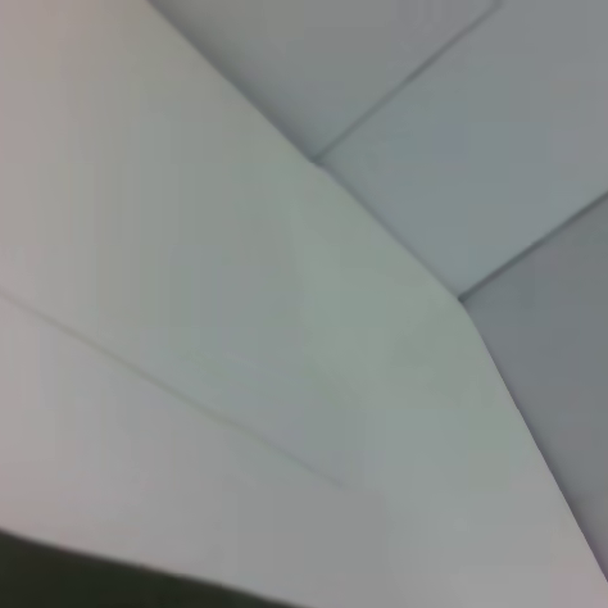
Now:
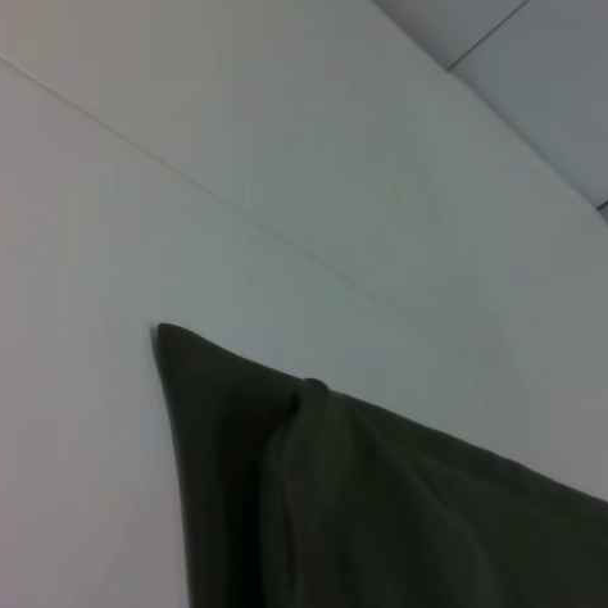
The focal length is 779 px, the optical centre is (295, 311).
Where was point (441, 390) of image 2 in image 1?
[292, 519]
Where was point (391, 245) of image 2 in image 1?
[244, 355]
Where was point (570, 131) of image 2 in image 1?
[430, 227]
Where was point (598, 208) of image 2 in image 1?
[459, 298]
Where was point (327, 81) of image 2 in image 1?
[183, 179]
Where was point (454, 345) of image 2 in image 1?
[309, 463]
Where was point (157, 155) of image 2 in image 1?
out of view
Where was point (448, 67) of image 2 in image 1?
[313, 157]
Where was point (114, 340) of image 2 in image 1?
out of view
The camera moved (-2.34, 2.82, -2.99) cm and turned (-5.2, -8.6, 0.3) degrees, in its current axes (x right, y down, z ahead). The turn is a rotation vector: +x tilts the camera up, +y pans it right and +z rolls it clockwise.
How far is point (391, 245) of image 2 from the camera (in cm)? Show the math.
Same point in image 1: (244, 355)
Lens distortion: small
With the camera's turn undone = (244, 355) rotated by (5.2, 8.6, -0.3) degrees = (361, 284)
Parallax in y = 284 - 245 = 39 px
Pixels from centre = 284 - 311 = -27 px
Depth = (focal length * move down - pixels from centre * move ahead) / parallax = (779 * 2.82 - (-27) * (-2.99)) / 39 = (2196.78 - 80.73) / 39 = 2116.05 / 39 = 54.3 cm
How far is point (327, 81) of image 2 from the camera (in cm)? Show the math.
Same point in image 1: (183, 179)
Lens distortion: small
With the camera's turn undone = (183, 179) rotated by (5.2, 8.6, -0.3) degrees = (299, 107)
Parallax in x = 299 - 327 = -28 px
Pixels from centre = 299 - 295 = 4 px
Depth = (focal length * move right - pixels from centre * move ahead) / parallax = (779 * (-2.34) - 4 * (-2.99)) / (-28) = (-1822.86 - (-11.96)) / (-28) = -1810.9 / (-28) = 64.7 cm
